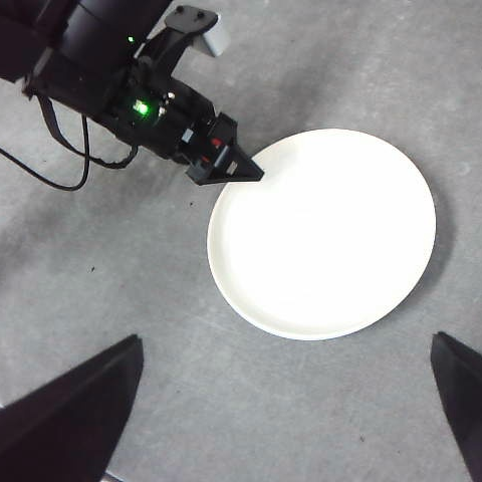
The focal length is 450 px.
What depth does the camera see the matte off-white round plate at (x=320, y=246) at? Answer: 420 millimetres
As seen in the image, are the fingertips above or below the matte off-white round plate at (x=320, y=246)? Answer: below
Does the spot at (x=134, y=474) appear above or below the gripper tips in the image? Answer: below
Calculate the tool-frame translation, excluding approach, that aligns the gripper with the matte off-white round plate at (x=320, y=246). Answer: right by 31 millimetres, down by 86 millimetres
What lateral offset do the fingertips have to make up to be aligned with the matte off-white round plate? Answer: right by 31 millimetres
